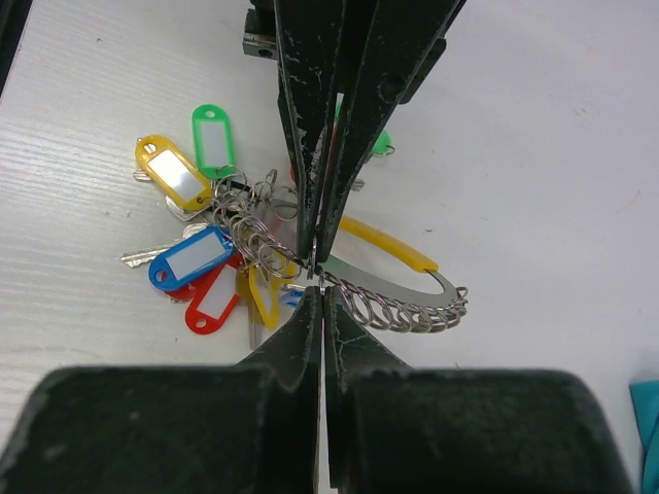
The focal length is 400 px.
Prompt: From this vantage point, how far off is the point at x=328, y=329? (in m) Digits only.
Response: 0.101

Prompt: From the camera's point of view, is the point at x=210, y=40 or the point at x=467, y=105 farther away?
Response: point at x=467, y=105

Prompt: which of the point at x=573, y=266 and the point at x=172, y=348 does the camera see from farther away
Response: point at x=573, y=266

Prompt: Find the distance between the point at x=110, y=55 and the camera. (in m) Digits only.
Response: 0.224

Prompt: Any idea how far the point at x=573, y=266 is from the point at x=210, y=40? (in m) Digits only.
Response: 0.354

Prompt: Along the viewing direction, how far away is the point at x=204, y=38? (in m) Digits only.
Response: 0.248

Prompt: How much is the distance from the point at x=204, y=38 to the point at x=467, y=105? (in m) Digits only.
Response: 0.215

